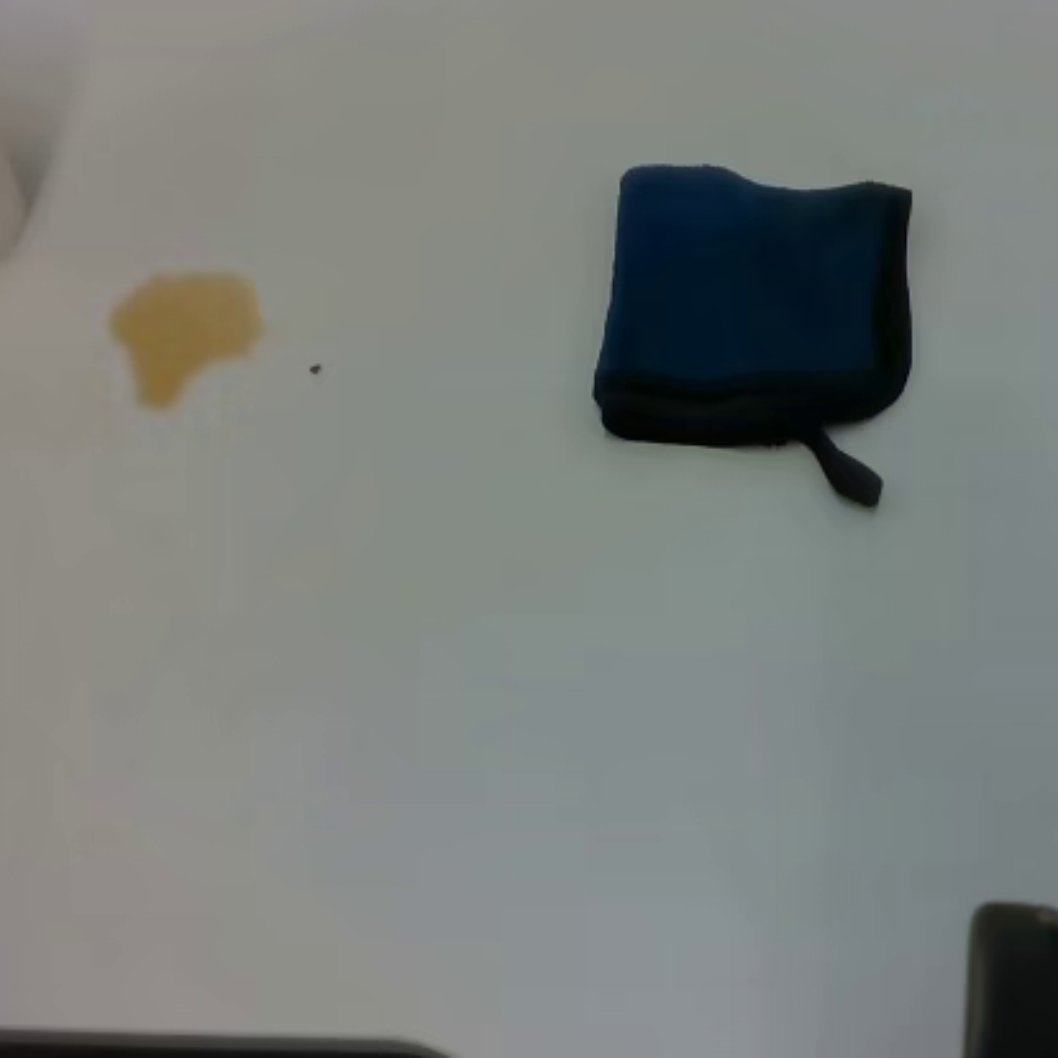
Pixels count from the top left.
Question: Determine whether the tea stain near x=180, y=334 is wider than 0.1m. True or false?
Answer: false

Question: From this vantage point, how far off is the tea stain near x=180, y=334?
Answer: 58.2cm

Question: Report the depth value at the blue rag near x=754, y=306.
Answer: 56.6cm

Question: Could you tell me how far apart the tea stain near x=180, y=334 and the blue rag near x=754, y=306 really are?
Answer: 21.4cm

